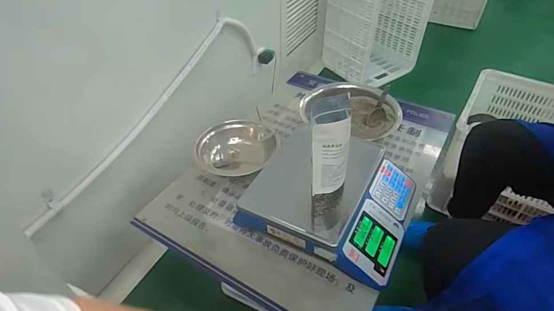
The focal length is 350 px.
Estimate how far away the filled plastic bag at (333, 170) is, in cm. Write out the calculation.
Opposite edges: (331, 96), (330, 229)
Actual size: about 24.2 cm
Size in the image = sqrt((331 - 330)^2 + (229 - 96)^2) = 133 px
Distance = focal length * actual size / size in the image = 350 * 24.2 / 133 = 63.7 cm
